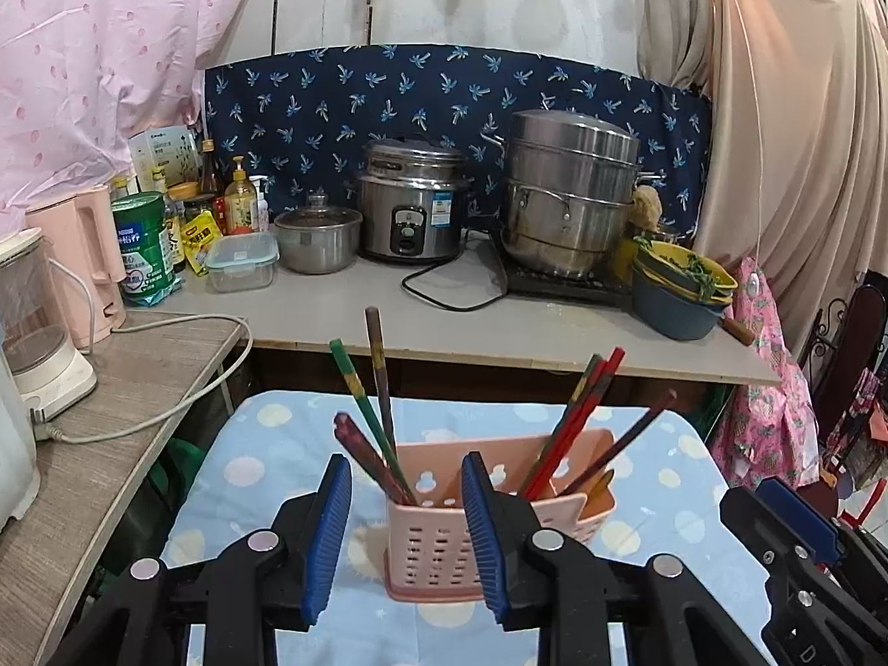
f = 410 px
Query: Camera directions only: what left/right, up/down and forward/back move takes the steel steamer pot at (568, 192) to the pink perforated utensil holder at (436, 546)? [cm]
Result: 28.0 cm left, then 43.8 cm down, then 39.6 cm back.
Query: Does the rice cooker have a width smaller than 56 cm? Reply YES or NO.
Result: YES.
Query: Where the rice cooker is the reference, is the steel steamer pot at (568, 192) right or left of it in the photo?
Result: Right.
Query: To get the rice cooker onto the pink perforated utensil holder at (436, 546), is the required image direction down or up?
Result: Down.
Query: For the rice cooker to reach the pink perforated utensil holder at (436, 546), which depth direction relative to the camera is needed: farther or closer?
Result: Closer.
